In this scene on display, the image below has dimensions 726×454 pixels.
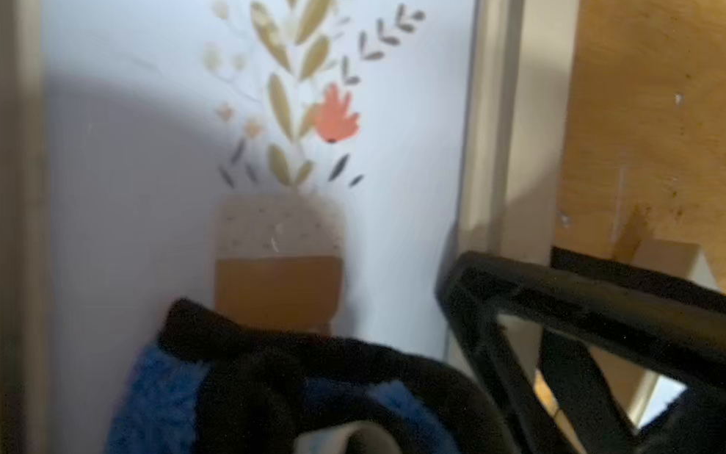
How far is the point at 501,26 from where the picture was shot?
12.9cm

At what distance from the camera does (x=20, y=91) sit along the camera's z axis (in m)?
0.07

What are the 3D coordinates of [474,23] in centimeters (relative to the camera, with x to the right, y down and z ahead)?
(2.6, -4.6, 12.8)

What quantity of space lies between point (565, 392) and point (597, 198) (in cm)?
8.0

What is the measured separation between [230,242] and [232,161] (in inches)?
0.56

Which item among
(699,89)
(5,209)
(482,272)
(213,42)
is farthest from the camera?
(699,89)

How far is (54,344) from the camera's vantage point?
0.239ft

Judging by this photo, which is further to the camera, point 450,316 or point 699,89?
point 699,89

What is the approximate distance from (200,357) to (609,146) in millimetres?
163

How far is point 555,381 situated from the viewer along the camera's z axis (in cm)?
13.6

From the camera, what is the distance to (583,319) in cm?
10.7

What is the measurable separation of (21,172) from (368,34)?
2.86 inches

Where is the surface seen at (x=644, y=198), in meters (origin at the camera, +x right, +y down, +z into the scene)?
(0.109, -0.009, 0.210)

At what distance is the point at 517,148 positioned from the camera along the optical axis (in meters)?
0.13

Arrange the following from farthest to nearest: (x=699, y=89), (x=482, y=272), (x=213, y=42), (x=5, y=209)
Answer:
(x=699, y=89), (x=482, y=272), (x=213, y=42), (x=5, y=209)

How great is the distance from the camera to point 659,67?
0.20 meters

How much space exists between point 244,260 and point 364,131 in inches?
1.49

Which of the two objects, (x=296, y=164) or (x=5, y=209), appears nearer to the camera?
(x=5, y=209)

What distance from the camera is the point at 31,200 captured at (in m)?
0.07

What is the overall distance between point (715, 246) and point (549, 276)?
0.19 meters

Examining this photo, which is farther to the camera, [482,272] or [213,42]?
[482,272]

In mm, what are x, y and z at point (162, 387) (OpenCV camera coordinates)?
(-34, 25, 77)

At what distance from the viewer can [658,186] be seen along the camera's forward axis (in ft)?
0.71
